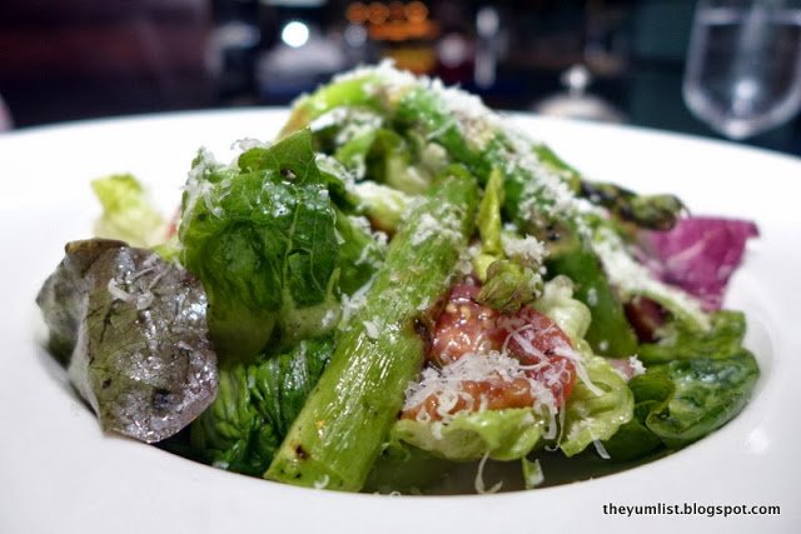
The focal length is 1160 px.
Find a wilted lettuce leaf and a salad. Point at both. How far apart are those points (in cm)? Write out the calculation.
Wilted lettuce leaf: pixel (262, 243), depth ≈ 24.1 cm
Salad: pixel (402, 304), depth ≈ 24.4 cm
Difference in the image plane ≈ 3.2 cm
Depth difference = 24.4 - 24.1 = 0.3 cm
Distance = √(difference in the image plane² + depth difference²) = √(3.2² + 0.3²) = 3.2 cm
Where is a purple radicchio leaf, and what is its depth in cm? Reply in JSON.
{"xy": [698, 254], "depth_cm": 33.4}
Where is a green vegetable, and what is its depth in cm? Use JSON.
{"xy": [378, 349], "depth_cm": 23.6}
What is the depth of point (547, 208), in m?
0.282
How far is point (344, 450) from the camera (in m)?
0.224
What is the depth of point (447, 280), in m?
0.254
